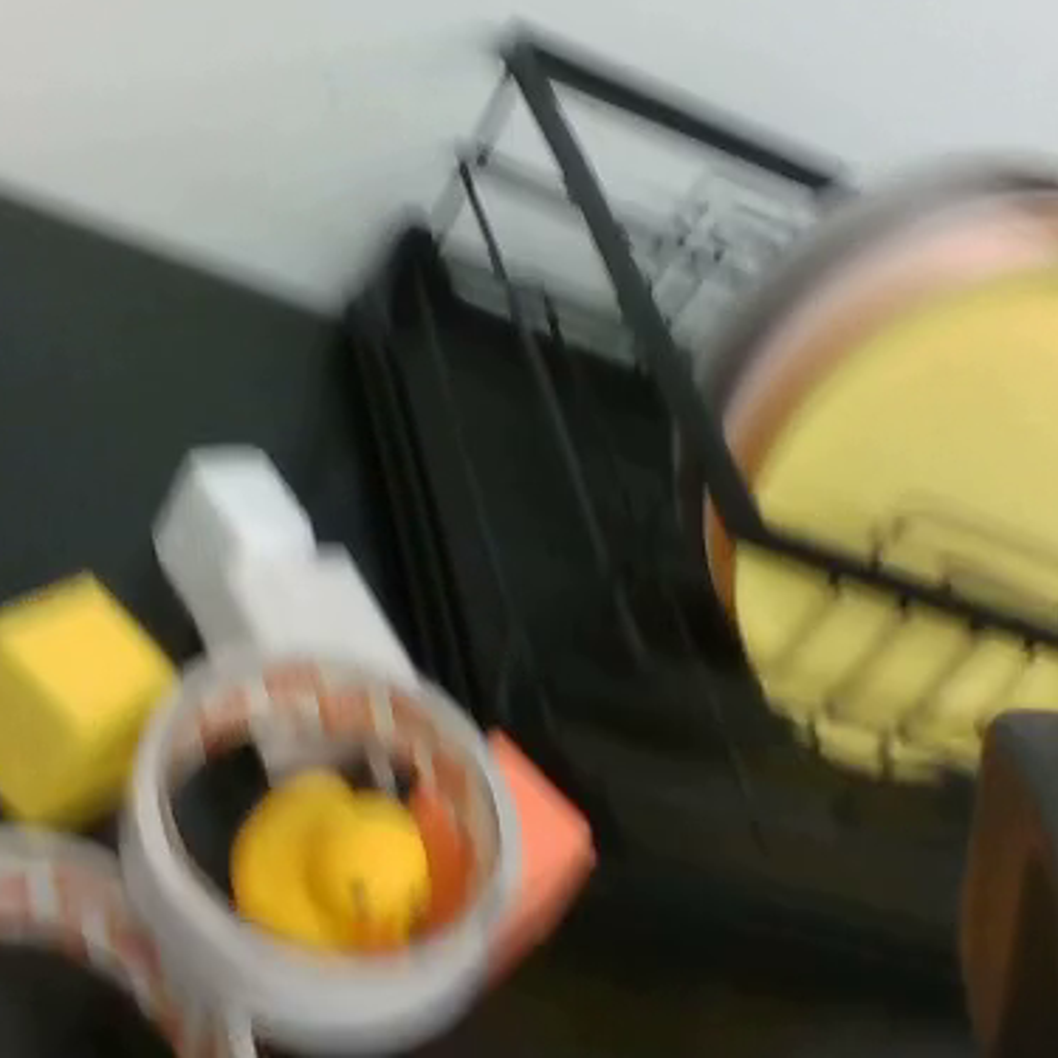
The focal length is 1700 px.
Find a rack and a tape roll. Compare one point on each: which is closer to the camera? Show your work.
Rack: pixel (489, 481), depth ~ 62.4 cm
Tape roll: pixel (320, 1002), depth ~ 36.7 cm
Depths: 36.7 < 62.4
Closer to the camera: tape roll
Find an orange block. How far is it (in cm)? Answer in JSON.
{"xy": [557, 839], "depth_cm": 43.5}
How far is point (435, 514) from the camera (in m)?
0.57
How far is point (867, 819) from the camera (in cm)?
56.5
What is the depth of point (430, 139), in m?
0.69
